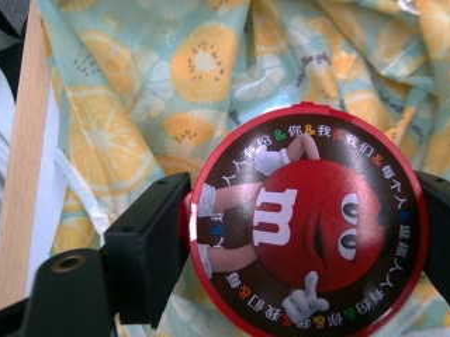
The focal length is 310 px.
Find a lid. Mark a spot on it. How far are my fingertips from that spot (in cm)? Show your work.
Where the fingertips would meet: at (295, 186), depth ≈ 11.2 cm
Lid: at (310, 225), depth ≈ 8.3 cm
Ahead = object depth - fingertip depth = 8.3 - 11.2 = -2.9 cm
Right of the fingertips ≈ 0.2 cm
Down from the fingertips ≈ 0.9 cm
Straight-line distance = sqrt(ahead^2 + right^2 + down^2) = sqrt((-2.9)^2 + 0.2^2 + 0.9^2) = 3.0 cm
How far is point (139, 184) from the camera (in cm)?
14.2
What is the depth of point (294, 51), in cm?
19.0
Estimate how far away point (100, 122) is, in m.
0.14
